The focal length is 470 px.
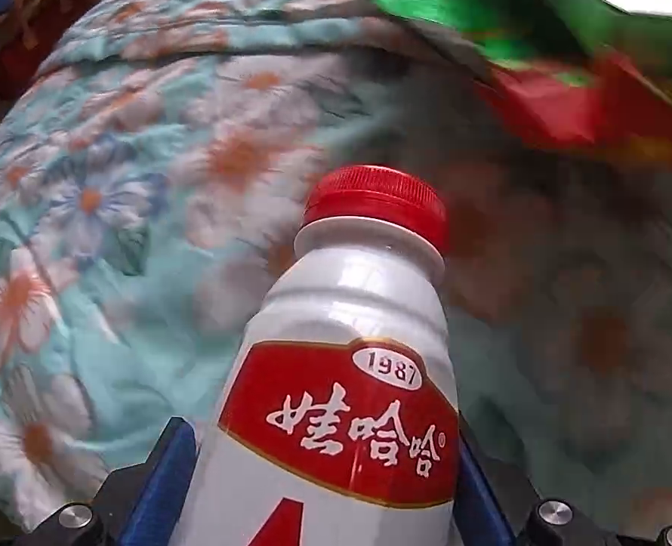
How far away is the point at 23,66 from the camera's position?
88.3cm

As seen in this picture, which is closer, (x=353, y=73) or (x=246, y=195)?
(x=246, y=195)

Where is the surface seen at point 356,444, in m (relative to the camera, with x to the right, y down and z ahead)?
(0.004, 0.030, 0.077)

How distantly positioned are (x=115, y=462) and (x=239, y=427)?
0.080m

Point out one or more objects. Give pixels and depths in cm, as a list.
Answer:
- blue quilt (75, 294): 16.6 cm
- red wrapper (566, 106): 11.7 cm
- white drink bottle (317, 491): 7.2 cm
- red cap (377, 204): 11.1 cm

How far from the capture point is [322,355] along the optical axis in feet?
0.284

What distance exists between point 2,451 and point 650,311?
0.799ft

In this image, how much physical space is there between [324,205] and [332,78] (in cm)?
11.1

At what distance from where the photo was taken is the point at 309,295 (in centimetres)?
9.8

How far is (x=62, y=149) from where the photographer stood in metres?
0.212

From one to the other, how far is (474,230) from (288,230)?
65mm

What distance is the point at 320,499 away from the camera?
2.81 inches

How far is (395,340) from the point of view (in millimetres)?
91

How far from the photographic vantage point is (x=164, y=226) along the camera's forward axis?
0.578 ft

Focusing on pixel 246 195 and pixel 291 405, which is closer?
pixel 291 405

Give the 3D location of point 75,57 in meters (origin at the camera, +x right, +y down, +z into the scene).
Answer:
(-0.171, -0.149, 0.252)

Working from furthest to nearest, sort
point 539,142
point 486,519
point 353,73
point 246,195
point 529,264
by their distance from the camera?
point 353,73 > point 246,195 > point 529,264 > point 539,142 > point 486,519

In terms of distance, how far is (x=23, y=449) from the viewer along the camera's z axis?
13.8 cm
